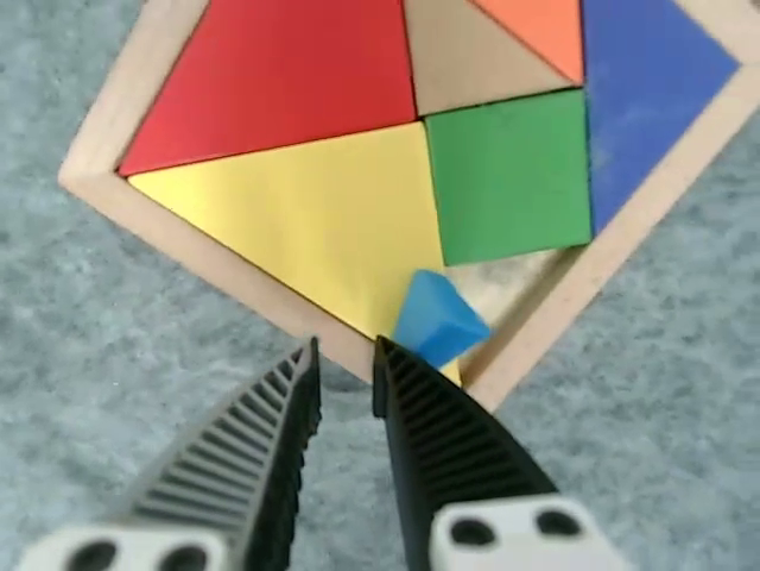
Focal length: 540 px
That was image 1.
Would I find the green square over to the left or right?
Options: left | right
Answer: right
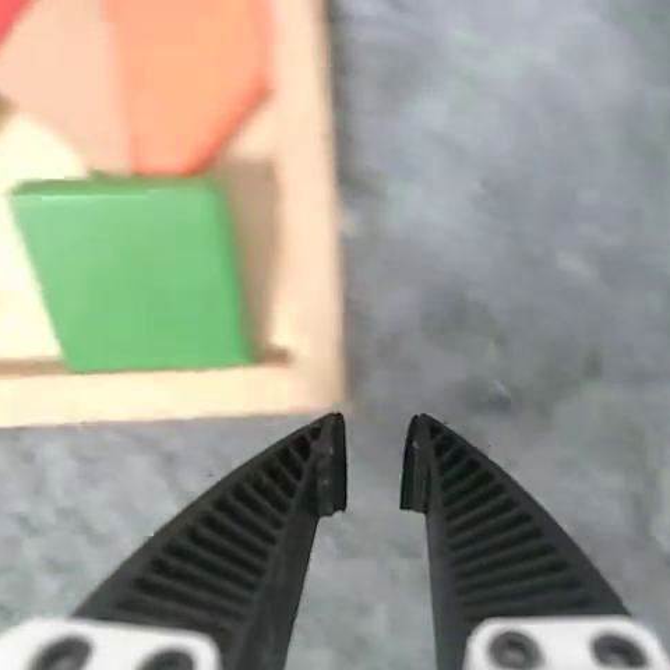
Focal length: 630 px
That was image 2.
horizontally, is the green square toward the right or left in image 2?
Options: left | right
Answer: left
